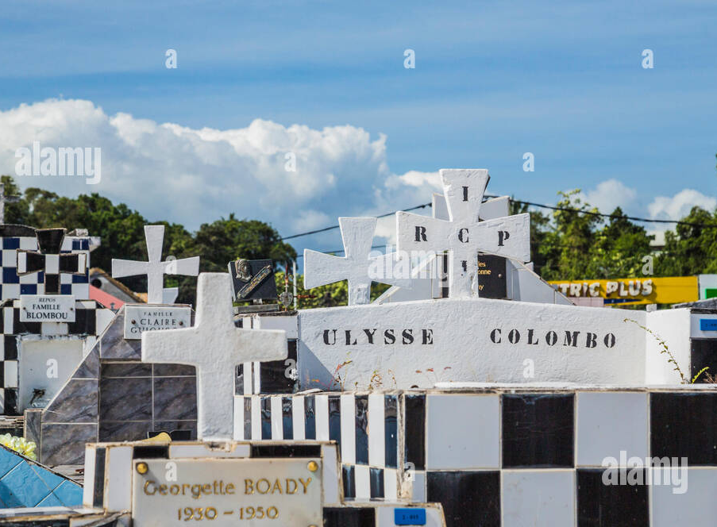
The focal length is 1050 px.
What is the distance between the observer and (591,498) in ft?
16.4

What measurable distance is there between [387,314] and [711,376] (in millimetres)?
2480

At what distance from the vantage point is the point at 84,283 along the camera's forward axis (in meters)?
19.1

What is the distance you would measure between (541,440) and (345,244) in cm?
525

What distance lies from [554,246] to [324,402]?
186ft

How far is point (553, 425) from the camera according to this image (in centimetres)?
501

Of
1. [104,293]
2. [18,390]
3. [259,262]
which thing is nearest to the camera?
[259,262]

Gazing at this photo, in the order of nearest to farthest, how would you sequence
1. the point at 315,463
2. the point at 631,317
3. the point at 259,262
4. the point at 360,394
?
the point at 315,463
the point at 360,394
the point at 631,317
the point at 259,262

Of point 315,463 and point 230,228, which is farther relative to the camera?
point 230,228

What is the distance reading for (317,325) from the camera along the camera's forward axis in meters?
8.25

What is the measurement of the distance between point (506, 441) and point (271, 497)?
1.22m

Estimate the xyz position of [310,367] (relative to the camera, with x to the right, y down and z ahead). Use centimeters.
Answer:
(-37, 82, 824)

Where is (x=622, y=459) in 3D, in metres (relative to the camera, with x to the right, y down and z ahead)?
(1.28, 0.95, 5.02)

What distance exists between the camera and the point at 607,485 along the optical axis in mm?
4992

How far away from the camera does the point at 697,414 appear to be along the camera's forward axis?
200 inches

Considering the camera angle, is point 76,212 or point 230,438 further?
point 76,212

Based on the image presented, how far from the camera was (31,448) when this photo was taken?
1035cm

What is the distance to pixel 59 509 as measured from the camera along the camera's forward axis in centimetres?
439

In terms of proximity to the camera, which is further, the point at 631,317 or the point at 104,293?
the point at 104,293

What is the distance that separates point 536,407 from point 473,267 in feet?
13.0

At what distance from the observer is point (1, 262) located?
20.6 m

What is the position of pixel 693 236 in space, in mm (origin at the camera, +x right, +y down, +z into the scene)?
(19920, -1595, 61883)

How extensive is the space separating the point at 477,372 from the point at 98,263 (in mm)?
64427
